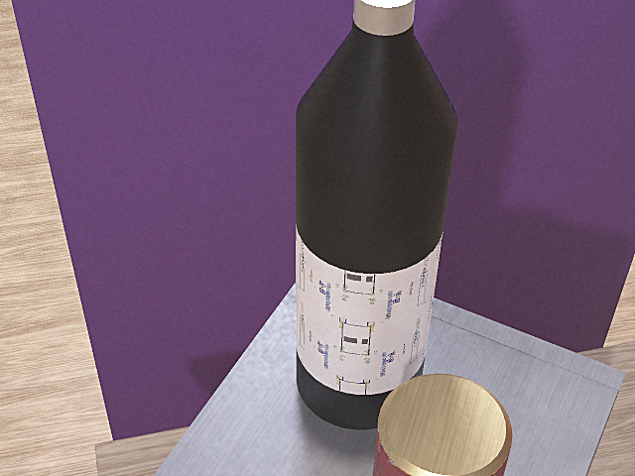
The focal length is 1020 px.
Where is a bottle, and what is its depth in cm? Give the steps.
Location: (369, 215)
Endpoints: (296, 214), (444, 214)
Span in pixels = 444 - 296 = 148 px
Physical span ≈ 8.5 cm
Distance from the camera = focal length × physical span / span in pixels = 1020 × 8.5 / 148 = 58.6 cm
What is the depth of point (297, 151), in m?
0.556
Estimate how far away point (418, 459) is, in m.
0.542
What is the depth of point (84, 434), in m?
1.832
